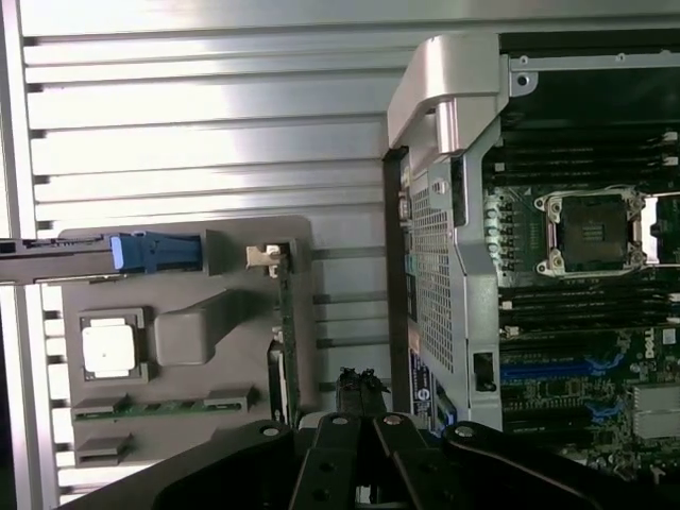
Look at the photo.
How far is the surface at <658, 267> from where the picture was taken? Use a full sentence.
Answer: The distance between the lens and the surface at <658, 267> is 36.1cm.
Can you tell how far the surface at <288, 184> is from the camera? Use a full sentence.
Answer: The range from the camera to the surface at <288, 184> is 37.2cm.
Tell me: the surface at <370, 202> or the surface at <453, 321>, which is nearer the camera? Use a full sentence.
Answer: Looking at the surface at <370, 202> and the surface at <453, 321>, what sits nearer the lens is the surface at <453, 321>.
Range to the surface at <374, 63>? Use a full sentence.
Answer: From the viewpoint of this photo, the surface at <374, 63> is 37.0cm away.
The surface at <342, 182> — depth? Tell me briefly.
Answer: The camera is separated from the surface at <342, 182> by 37.3cm.
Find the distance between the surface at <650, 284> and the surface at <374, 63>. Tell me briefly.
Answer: Straight-line distance, the surface at <650, 284> to the surface at <374, 63>: 31.1cm.
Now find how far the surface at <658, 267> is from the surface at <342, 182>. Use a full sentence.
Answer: A straight line from the surface at <342, 182> to the surface at <658, 267> would be 28.6cm long.
